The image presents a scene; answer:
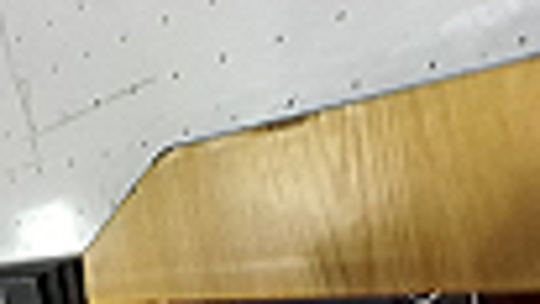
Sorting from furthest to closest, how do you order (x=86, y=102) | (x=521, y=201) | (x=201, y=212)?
1. (x=86, y=102)
2. (x=201, y=212)
3. (x=521, y=201)

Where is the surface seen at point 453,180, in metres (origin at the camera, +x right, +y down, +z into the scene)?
(0.054, 0.009, 0.146)

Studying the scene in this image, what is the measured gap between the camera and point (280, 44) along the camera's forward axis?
172 mm

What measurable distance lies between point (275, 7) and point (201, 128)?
0.181ft

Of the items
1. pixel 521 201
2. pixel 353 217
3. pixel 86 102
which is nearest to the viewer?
pixel 521 201

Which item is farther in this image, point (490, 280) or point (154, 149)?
point (154, 149)

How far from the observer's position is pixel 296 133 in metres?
0.172

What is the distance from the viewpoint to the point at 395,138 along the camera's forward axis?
0.507ft

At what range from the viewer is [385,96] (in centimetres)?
15.9

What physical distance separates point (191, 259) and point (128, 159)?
0.054m

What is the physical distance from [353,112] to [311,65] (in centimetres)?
2.2

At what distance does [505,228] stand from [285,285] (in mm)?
75

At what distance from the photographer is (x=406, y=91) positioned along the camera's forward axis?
6.08 inches

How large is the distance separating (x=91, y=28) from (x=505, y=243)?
0.187 m

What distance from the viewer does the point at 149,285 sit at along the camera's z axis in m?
0.212

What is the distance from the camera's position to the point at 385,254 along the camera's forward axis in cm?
15.7

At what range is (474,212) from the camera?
14.4cm

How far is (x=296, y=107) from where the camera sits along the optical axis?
0.171 metres

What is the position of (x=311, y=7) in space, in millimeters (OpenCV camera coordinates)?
(14, -51, 166)

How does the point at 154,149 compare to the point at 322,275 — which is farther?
the point at 154,149

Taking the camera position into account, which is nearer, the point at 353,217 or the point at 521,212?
the point at 521,212

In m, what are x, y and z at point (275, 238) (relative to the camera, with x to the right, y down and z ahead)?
(0.002, 0.032, 0.175)
